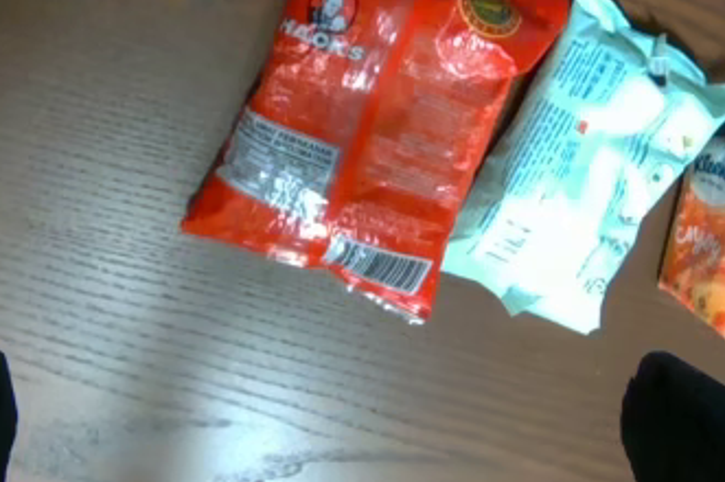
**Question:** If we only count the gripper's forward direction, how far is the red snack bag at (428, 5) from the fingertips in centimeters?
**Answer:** 18.2 cm

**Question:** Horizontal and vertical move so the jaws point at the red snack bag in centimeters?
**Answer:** 4.2 cm to the right, 0.2 cm up

